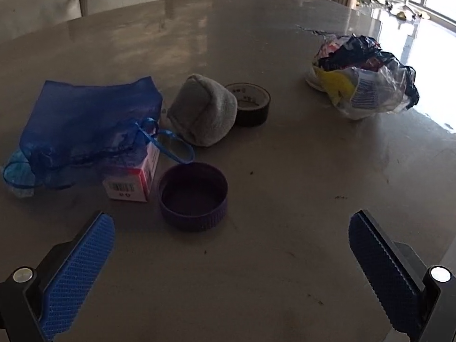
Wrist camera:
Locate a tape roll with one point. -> column 252, row 103
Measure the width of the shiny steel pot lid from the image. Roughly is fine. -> shiny steel pot lid not found
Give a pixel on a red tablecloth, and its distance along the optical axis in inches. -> not in view
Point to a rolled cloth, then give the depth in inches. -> column 202, row 110, 9 inches
